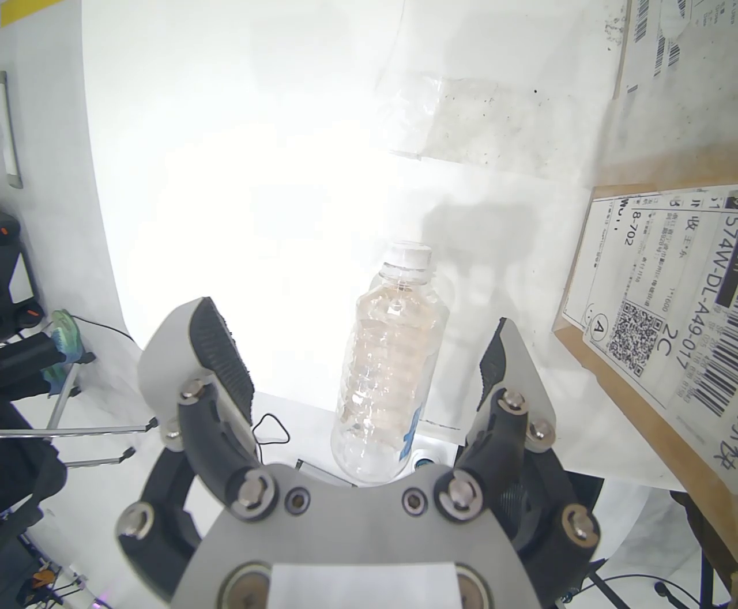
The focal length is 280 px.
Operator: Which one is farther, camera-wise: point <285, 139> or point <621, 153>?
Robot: point <285, 139>
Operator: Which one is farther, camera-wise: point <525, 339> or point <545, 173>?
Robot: point <525, 339>
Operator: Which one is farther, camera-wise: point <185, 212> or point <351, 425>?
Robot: point <185, 212>
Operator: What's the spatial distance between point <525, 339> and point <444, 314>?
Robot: 63 mm
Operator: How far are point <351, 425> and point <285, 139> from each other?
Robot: 214 mm
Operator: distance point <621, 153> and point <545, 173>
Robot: 39 mm
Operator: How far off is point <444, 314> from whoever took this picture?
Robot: 212 mm
